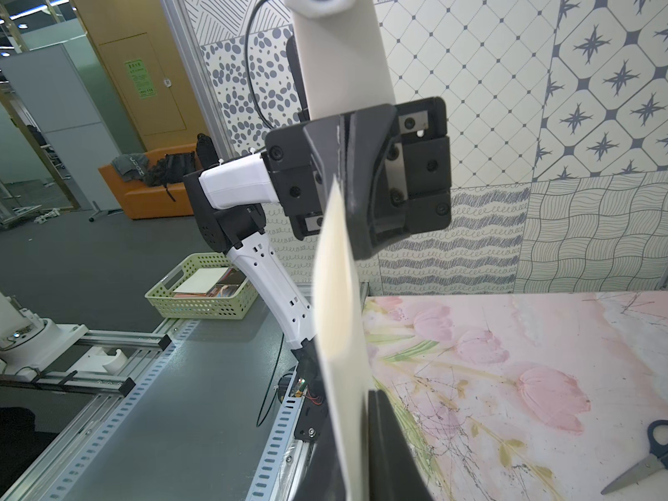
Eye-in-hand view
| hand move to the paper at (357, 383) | 0.0 inches left, then 0.7 inches up, then 0.2 inches back |
